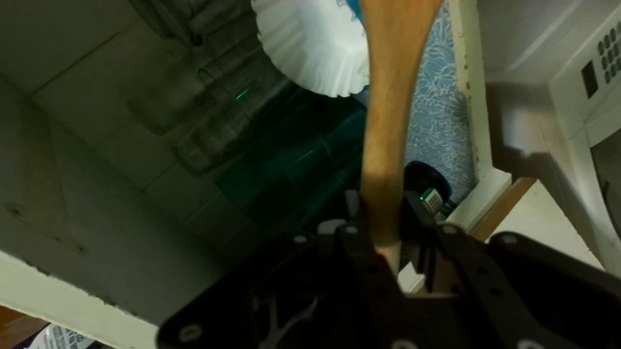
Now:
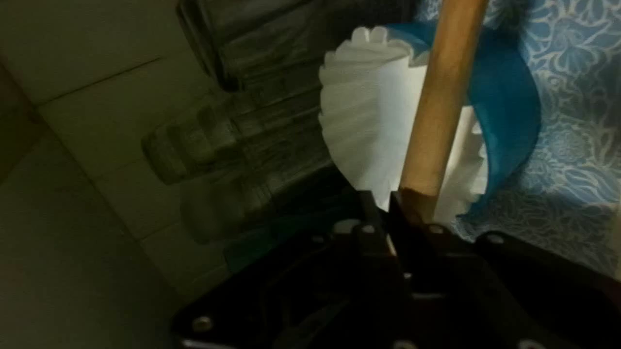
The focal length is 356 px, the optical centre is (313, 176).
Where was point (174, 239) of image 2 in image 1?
[171, 183]
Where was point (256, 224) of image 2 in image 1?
[235, 152]
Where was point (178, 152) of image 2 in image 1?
[160, 108]
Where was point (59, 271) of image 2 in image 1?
[113, 206]
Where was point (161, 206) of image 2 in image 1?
[154, 158]
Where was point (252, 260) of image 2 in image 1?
[240, 180]
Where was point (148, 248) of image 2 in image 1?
[152, 195]
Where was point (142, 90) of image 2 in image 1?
[112, 64]
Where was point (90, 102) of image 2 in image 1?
[73, 83]
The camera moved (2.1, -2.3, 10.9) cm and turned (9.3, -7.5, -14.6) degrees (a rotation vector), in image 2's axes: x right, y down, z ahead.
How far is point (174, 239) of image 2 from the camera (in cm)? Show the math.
Same point in image 1: (171, 183)
Lens distortion: small
Corrected for the turn = (171, 183) rotated by (-9.3, 7.5, 14.6) degrees = (217, 210)
Parallax in x = 217 - 174 = 43 px
Pixels from centre = 217 - 313 = -96 px
Depth = (focal length · move right - pixels from centre · move ahead) / parallax = (356 · 2.1 - (-96) · 10.9) / 43 = (747.6 - (-1046.4)) / 43 = 1794 / 43 = 41.7 cm
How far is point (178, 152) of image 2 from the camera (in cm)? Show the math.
Same point in image 1: (160, 108)
Lens distortion: small
Corrected for the turn = (160, 108) rotated by (-9.3, 7.5, 14.6) degrees = (228, 140)
Parallax in x = 228 - 178 = 50 px
Pixels from centre = 228 - 313 = -85 px
Depth = (focal length · move right - pixels from centre · move ahead) / parallax = (356 · 2.1 - (-85) · 10.9) / 50 = (747.6 - (-926.5)) / 50 = 1674.1 / 50 = 33.5 cm
